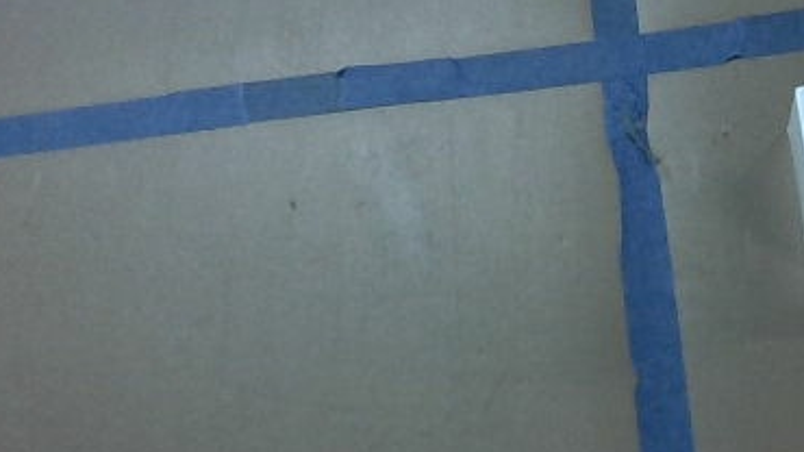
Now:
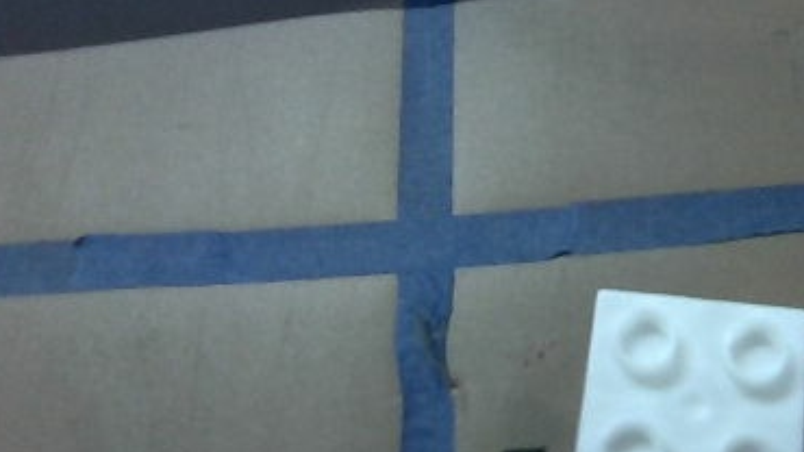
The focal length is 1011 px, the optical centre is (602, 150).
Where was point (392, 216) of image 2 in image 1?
[591, 37]
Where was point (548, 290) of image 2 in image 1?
[725, 86]
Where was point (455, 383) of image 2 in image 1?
[658, 160]
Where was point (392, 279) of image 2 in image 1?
[597, 85]
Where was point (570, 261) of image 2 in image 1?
[741, 63]
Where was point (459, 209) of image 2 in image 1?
[645, 29]
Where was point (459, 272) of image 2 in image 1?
[651, 77]
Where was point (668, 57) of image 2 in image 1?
out of view
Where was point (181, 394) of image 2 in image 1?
[442, 181]
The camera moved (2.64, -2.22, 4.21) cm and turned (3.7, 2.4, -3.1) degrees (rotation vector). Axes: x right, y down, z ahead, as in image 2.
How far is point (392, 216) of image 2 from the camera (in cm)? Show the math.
In image 1: (591, 37)
Lens distortion: small
Without the rotation = (591, 37) rotated by (-3.7, -2.4, 3.1) degrees = (553, 101)
Disparity in x = 553 - 392 = 161 px
Pixels from centre = 553 - 602 = -49 px
Depth = (focal length · move right - pixels from centre · move ahead) / disparity = (1011 · 2.64 - (-49) · 4.21) / 161 = (2669.04 - (-206.29)) / 161 = 2875.33 / 161 = 17.9 cm
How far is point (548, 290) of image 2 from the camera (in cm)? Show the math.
In image 1: (725, 86)
Lens distortion: small
Without the rotation = (725, 86) rotated by (-3.7, -2.4, 3.1) degrees = (684, 157)
Disparity in x = 684 - 548 = 136 px
Pixels from centre = 684 - 602 = 82 px
Depth = (focal length · move right - pixels from centre · move ahead) / disparity = (1011 · 2.64 - 82 · 4.21) / 136 = (2669.04 - 345.22) / 136 = 2323.82 / 136 = 17.1 cm
